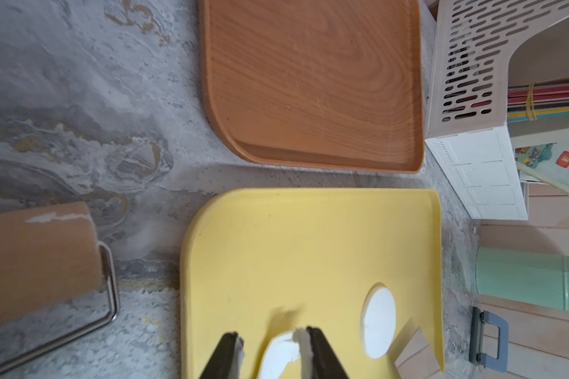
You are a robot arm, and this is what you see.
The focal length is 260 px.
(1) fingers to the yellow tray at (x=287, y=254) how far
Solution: 8.5 centimetres from the fingertips.
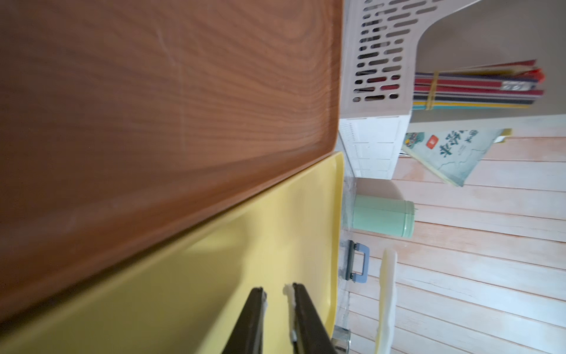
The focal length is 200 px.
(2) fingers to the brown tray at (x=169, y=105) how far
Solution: 8.7 centimetres from the fingertips.
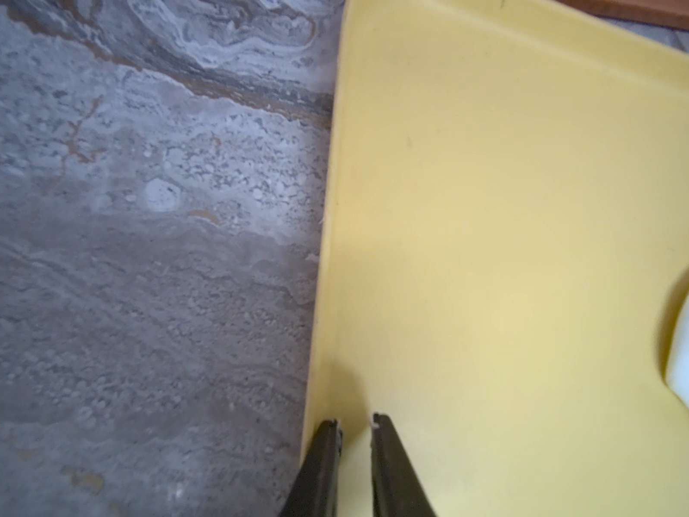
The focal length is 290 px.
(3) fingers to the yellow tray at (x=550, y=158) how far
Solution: 12.9 centimetres from the fingertips.
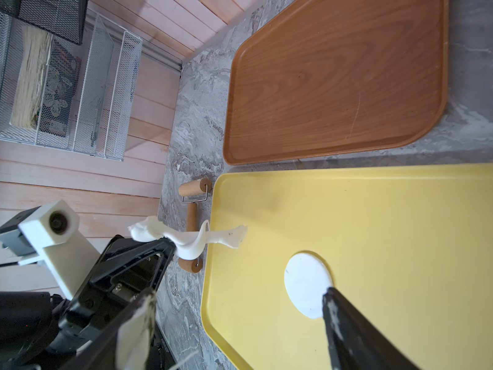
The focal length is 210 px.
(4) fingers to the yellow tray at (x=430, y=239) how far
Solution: 17.3 centimetres from the fingertips.
